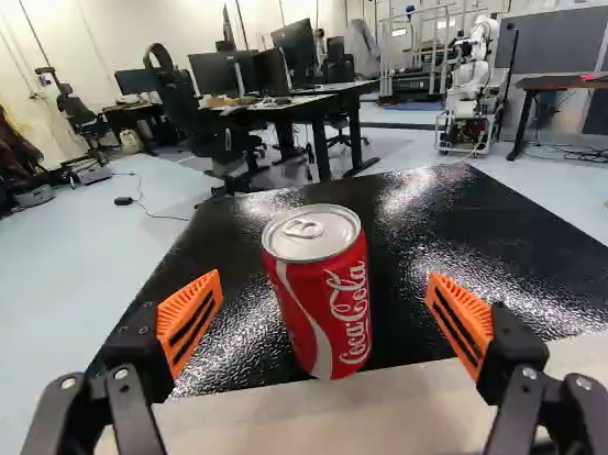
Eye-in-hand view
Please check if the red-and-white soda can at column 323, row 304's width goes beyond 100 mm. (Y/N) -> N
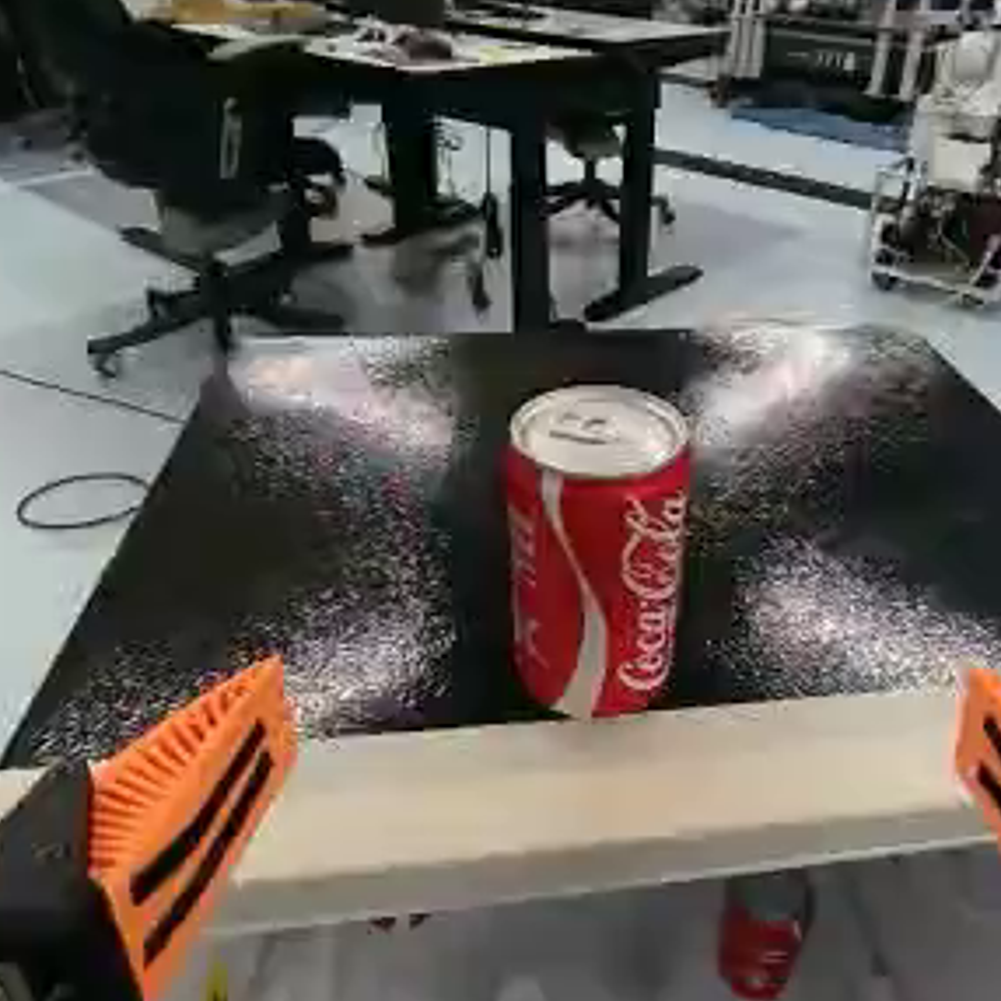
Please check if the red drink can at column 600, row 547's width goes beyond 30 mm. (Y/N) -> Y
